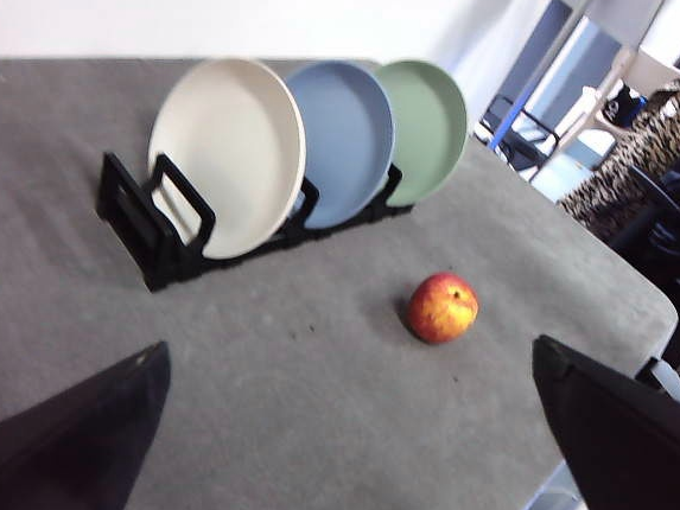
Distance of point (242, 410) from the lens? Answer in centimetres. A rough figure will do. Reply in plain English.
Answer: Seen from the camera, point (242, 410) lies at a depth of 46 cm.
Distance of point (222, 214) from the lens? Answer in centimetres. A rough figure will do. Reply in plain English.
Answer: Seen from the camera, point (222, 214) lies at a depth of 55 cm.
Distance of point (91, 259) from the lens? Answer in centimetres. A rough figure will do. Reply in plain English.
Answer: Seen from the camera, point (91, 259) lies at a depth of 52 cm.
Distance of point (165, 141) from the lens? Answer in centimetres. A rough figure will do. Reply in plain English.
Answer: Seen from the camera, point (165, 141) lies at a depth of 58 cm.
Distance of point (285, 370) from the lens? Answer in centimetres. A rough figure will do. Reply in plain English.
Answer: Seen from the camera, point (285, 370) lies at a depth of 51 cm.
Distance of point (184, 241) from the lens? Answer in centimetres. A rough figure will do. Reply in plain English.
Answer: Seen from the camera, point (184, 241) lies at a depth of 55 cm.
